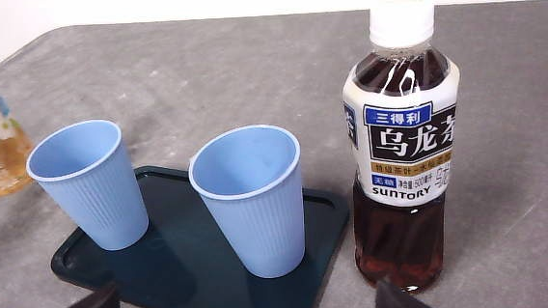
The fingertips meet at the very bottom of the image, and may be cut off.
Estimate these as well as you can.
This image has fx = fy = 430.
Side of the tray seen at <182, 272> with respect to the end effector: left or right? left
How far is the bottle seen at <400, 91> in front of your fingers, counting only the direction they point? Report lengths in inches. 5in
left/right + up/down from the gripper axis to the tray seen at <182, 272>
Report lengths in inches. left by 2in, down by 5in
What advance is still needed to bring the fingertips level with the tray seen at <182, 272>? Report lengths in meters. 0.23m
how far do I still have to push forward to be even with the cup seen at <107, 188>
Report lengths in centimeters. 24cm
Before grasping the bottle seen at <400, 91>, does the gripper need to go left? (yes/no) no
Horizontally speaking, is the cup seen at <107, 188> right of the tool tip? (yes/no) no
